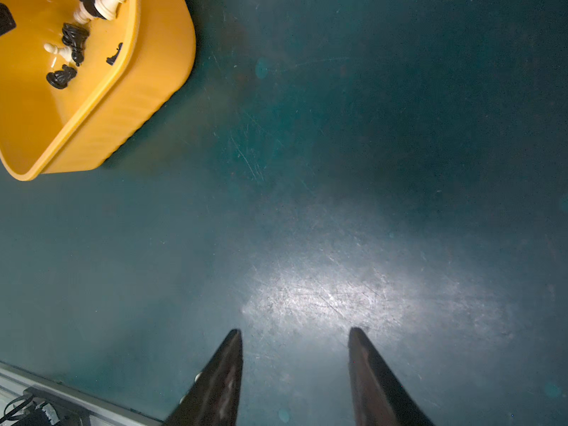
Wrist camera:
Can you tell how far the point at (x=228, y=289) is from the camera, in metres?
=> around 0.236 metres
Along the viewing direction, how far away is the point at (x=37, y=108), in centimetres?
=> around 28.1 centimetres
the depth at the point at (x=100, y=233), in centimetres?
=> around 31.7 centimetres
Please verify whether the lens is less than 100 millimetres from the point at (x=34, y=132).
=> no
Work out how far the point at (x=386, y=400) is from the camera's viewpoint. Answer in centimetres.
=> around 6.2 centimetres
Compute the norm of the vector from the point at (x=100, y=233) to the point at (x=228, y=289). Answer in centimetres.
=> around 20.7 centimetres
